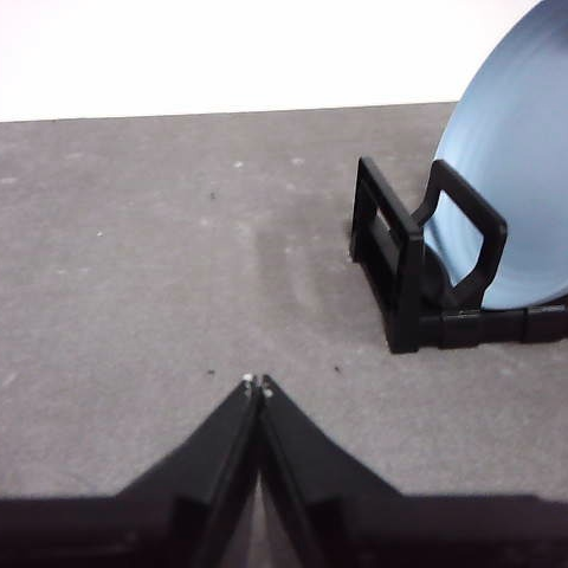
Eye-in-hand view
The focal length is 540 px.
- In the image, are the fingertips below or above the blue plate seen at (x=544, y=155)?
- below
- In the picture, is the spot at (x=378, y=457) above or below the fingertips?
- below
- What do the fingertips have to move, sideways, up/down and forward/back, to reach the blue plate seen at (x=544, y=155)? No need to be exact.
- right by 0.18 metres, then up by 0.03 metres, then forward by 0.24 metres
